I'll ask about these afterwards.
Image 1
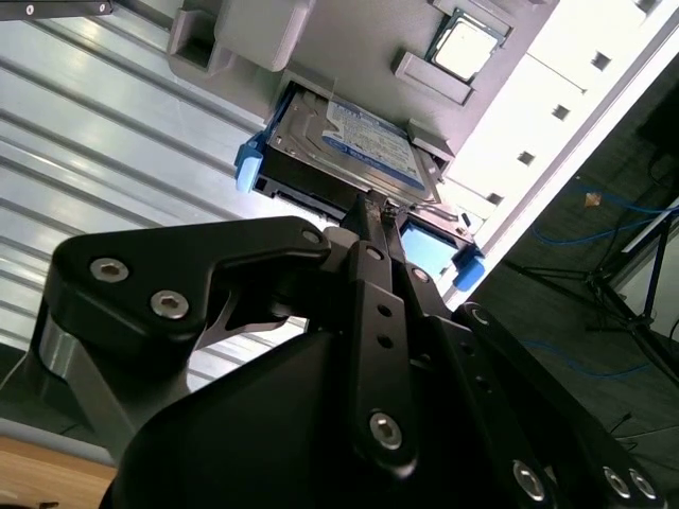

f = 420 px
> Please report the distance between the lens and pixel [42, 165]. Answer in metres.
0.336
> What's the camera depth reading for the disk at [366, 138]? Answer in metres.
0.236
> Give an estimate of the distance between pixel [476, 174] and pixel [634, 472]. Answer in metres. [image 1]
0.276
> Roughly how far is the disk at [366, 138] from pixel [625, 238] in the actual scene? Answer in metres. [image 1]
1.280
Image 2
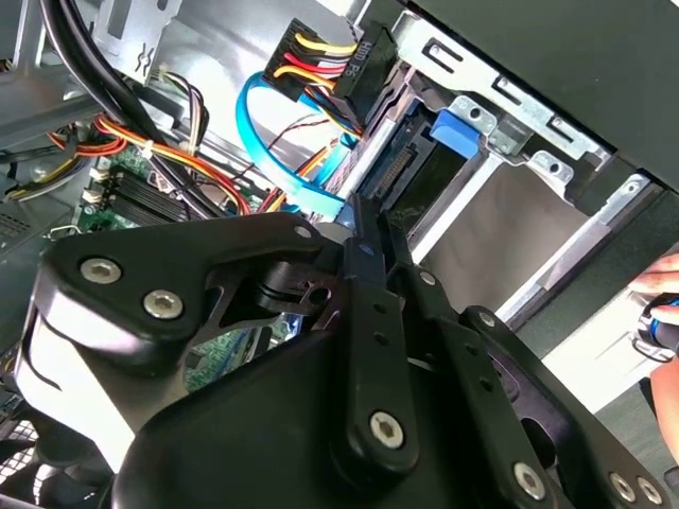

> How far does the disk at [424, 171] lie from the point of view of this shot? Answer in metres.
0.158
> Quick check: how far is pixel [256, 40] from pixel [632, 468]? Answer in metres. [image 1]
0.168
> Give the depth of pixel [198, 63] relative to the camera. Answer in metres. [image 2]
0.285
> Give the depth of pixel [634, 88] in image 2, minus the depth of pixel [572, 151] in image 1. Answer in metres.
-0.201
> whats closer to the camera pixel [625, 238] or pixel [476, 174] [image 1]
pixel [476, 174]
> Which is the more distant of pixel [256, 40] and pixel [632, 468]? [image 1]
pixel [256, 40]
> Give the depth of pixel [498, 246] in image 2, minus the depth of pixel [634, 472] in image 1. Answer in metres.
0.155
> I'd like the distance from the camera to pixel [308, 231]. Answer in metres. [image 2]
0.114
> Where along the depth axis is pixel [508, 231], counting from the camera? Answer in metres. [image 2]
0.231
